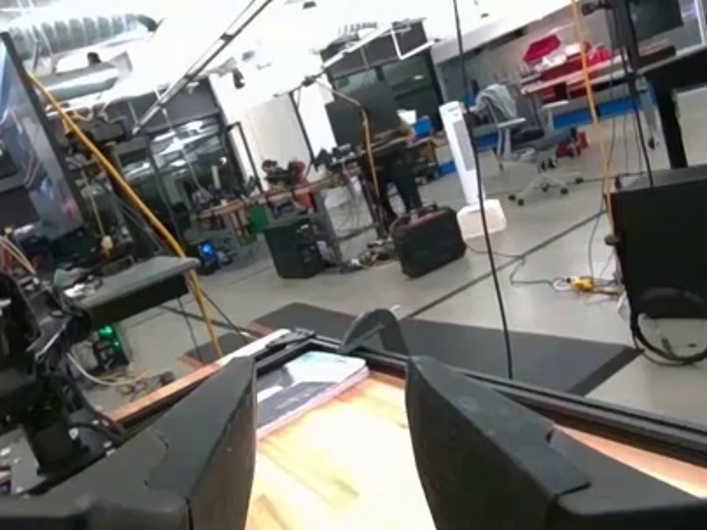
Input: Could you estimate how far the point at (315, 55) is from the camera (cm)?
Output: 555.0 cm
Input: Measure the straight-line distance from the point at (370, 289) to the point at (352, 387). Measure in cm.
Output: 358.2 cm
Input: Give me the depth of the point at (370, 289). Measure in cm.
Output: 425.2 cm
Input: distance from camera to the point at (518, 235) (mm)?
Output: 4490 mm
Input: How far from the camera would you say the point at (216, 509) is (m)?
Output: 0.067 m
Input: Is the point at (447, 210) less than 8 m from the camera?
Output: yes
